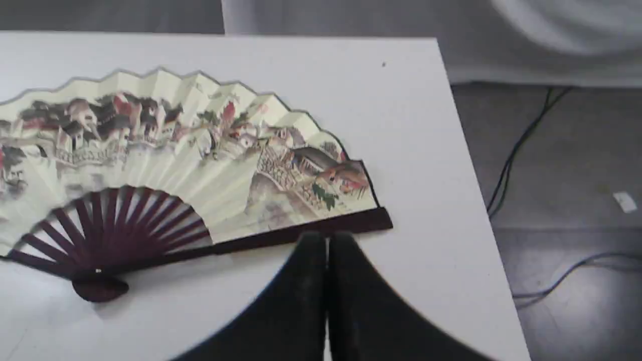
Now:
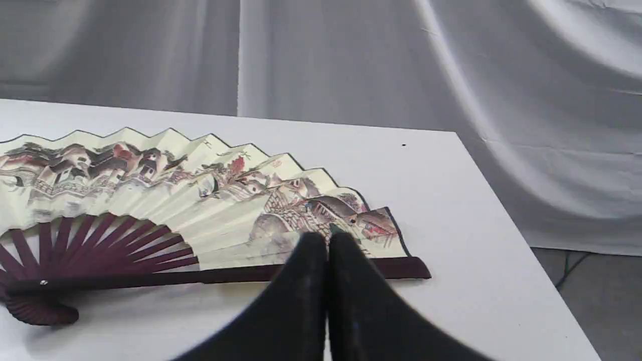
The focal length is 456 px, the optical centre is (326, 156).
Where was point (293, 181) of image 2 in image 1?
[280, 132]
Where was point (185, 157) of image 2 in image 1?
[181, 108]
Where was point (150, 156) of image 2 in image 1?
[149, 110]
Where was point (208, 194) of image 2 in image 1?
[208, 153]
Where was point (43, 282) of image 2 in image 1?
[97, 270]
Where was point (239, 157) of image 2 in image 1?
[230, 103]
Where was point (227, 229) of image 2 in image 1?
[229, 195]
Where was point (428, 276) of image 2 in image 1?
[391, 226]
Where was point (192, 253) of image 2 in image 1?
[204, 225]
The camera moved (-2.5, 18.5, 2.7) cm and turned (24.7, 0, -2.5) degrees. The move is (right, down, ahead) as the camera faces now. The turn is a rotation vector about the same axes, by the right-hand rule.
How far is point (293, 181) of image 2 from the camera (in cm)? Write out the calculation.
Same point in image 1: (280, 132)
Lens distortion: small
Without the rotation = (280, 132) rotated by (-24.7, 0, 2.5) degrees = (273, 335)
Disparity in y = 335 - 181 = 154 px
Pixels from centre = 335 - 156 = 179 px
Depth = (focal length * move down - pixels from centre * move ahead) / disparity = (456 * 18.5 - 179 * 2.7) / 154 = (8436 - 483.3) / 154 = 7952.7 / 154 = 51.6 cm
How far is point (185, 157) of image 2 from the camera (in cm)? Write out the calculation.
Same point in image 1: (181, 108)
Lens distortion: small
Without the rotation = (181, 108) rotated by (-24.7, 0, 2.5) degrees = (172, 303)
Disparity in y = 303 - 157 = 146 px
Pixels from centre = 303 - 156 = 147 px
Depth = (focal length * move down - pixels from centre * move ahead) / disparity = (456 * 18.5 - 147 * 2.7) / 146 = (8436 - 396.9) / 146 = 8039.1 / 146 = 55.1 cm
